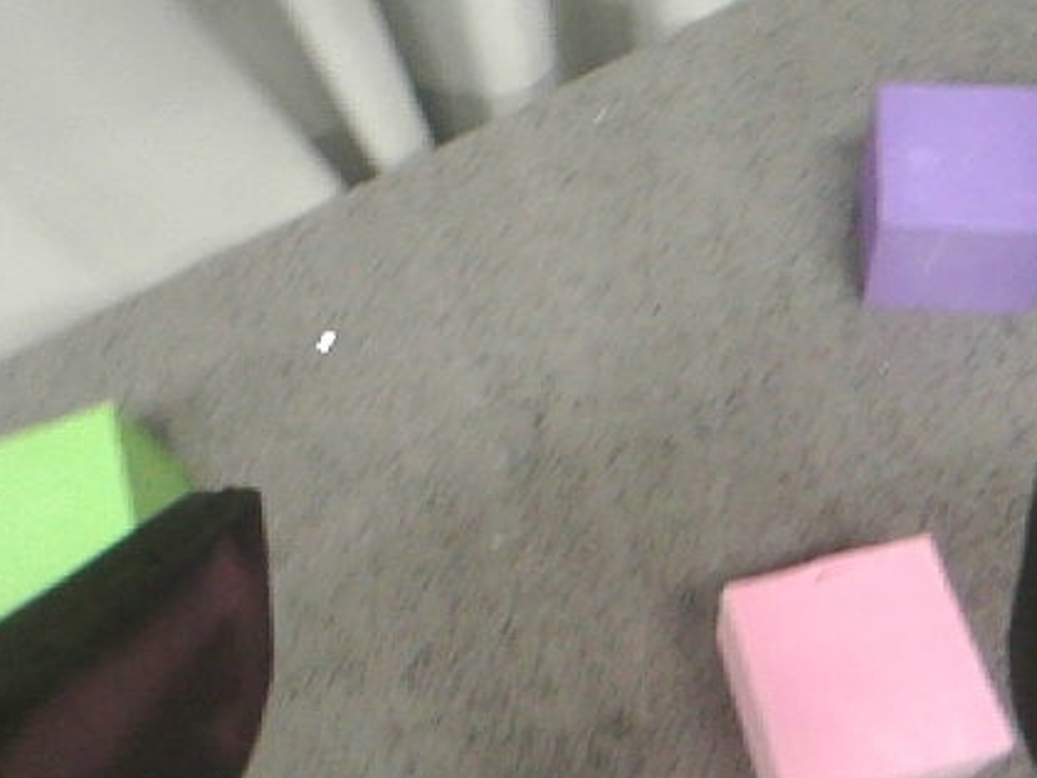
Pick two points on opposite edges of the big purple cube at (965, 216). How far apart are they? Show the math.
Real size: about 7.9 cm
Endpoints: (965, 85), (965, 309)
Size in pixels = 309 - 85 = 224 px
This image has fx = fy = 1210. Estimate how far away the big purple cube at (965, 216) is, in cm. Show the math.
Distance = focal length * real size / size in pixels = 1210 * 7.9 / 224 = 42.7 cm
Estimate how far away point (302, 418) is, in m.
0.436
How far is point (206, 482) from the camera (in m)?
0.424
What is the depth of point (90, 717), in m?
0.078
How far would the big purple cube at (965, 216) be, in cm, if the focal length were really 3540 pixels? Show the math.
Distance = focal length * real size / size in pixels = 3540 * 7.9 / 224 = 124.8 cm
